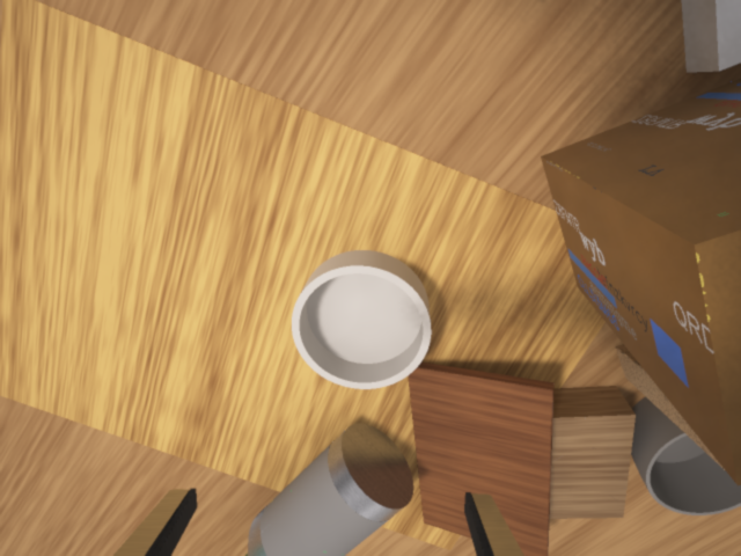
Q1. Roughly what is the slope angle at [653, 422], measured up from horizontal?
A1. 85 deg.

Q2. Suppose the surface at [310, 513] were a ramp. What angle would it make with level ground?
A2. 38 deg.

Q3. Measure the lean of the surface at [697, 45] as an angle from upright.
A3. 0 deg.

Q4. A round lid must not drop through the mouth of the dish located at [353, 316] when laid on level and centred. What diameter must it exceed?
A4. 7.5 cm.

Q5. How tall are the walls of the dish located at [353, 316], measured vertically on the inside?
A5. 2.2 cm.

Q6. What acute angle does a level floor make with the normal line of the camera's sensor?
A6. 67 deg.

